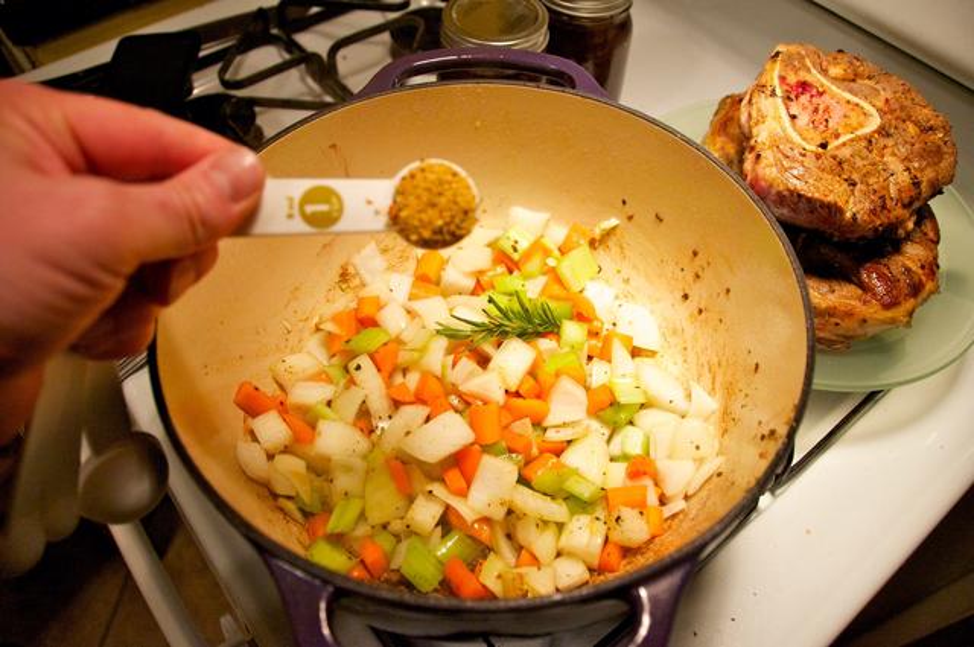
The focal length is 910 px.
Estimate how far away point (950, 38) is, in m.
0.53
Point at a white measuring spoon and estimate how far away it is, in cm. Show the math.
Position in the image: (375, 204)
Edge pixels: (238, 232), (478, 201)
Apparent size = √((478 − 238)² + (232 − 201)²) = 242 px
True size ≈ 8.8 cm
Distance from the camera = focal length × true size / apparent size = 910 × 8.8 / 242 = 33.1 cm
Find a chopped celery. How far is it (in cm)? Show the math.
Position in the image: (382, 492)
Edge pixels: (373, 451), (388, 521)
Apparent size = √((388 − 373)² + (521 − 451)²) = 72 px
True size ≈ 3.1 cm
Distance from the camera = focal length × true size / apparent size = 910 × 3.1 / 72 = 39.2 cm
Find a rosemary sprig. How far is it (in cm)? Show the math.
Position in the image: (506, 321)
Edge pixels: (437, 332), (554, 314)
Apparent size = √((554 − 437)² + (332 − 314)²) = 118 px
True size ≈ 5.8 cm
Distance from the camera = focal length × true size / apparent size = 910 × 5.8 / 118 = 44.7 cm
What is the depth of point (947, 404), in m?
0.45
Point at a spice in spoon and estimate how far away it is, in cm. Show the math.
Position in the image: (434, 204)
Edge pixels: (408, 241), (460, 169)
Apparent size = √((460 − 408)² + (241 − 169)²) = 89 px
True size ≈ 3.3 cm
Distance from the camera = focal length × true size / apparent size = 910 × 3.3 / 89 = 33.7 cm
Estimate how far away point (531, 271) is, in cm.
48.4
